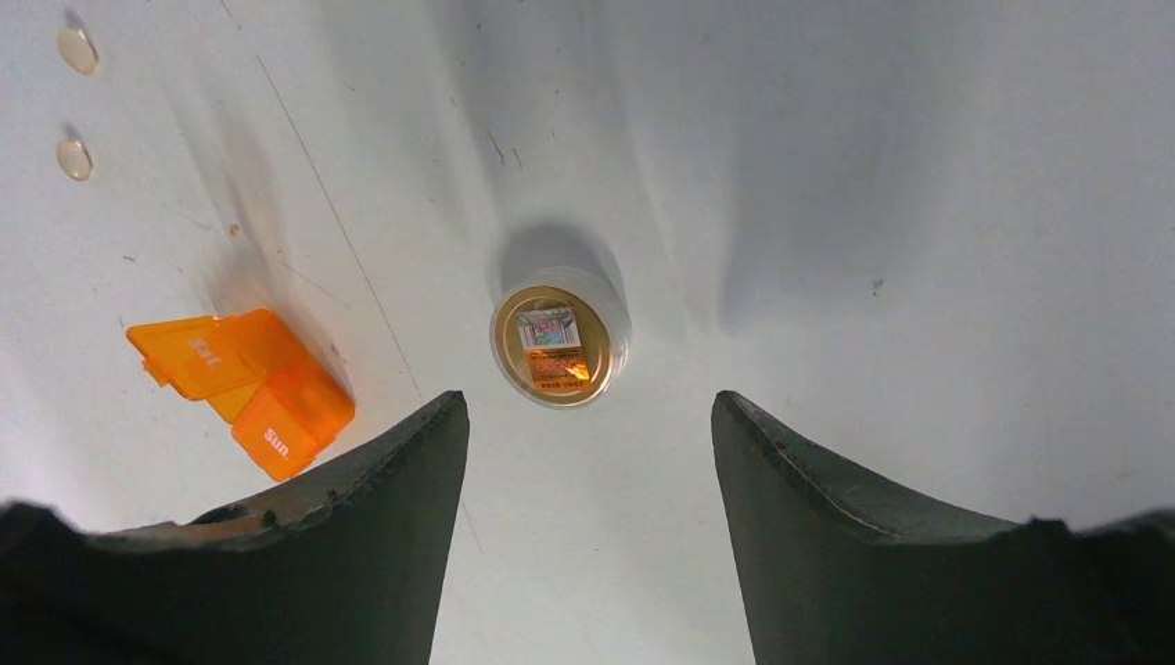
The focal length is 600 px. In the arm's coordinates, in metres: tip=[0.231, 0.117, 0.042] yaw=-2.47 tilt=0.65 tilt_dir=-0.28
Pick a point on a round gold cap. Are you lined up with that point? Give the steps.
Round gold cap: at (559, 348)
Going straight down, the gripper lands at: (619, 372)
Error right in the picture ≈ -0.016 m
Error up in the picture ≈ 0.007 m
Picture right, in the arm's axes = (cos(yaw), sin(yaw)) = (cos(-2.47), sin(-2.47)) = (-0.783, -0.622)
Picture up, in the arm's axes = (-sin(yaw), cos(yaw)) = (0.622, -0.783)
Move = error right · picture right + error up · picture up = -0.016 · (-0.783, -0.622) + 0.007 · (0.622, -0.783) = (0.017, 0.004) m
Goal = tip + move = (0.231, 0.117) + (0.017, 0.004) = (0.248, 0.121) m
Length of the move = √(0.017² + 0.004²) = 0.017 m
Lined up (within 0.02 m)? 0.017 < 0.02, so yes
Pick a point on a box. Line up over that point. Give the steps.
Box: at (251, 381)
Going straight down, the gripper lands at: (619, 372)
Error right in the picture ≈ -0.124 m
Error up in the picture ≈ -0.018 m
Picture right, in the arm's axes = (cos(yaw), sin(yaw)) = (cos(-2.47), sin(-2.47)) = (-0.783, -0.622)
Picture up, in the arm's axes = (-sin(yaw), cos(yaw)) = (0.622, -0.783)
Move = error right · picture right + error up · picture up = -0.124 · (-0.783, -0.622) + (-0.018) · (0.622, -0.783) = (0.086, 0.091) m
Goal = tip + move = (0.231, 0.117) + (0.086, 0.091) = (0.317, 0.208) m
Length of the move = √(0.086² + 0.091²) = 0.125 m
Lined up already (within 0.02 m)? 0.125 ≥ 0.02, so no
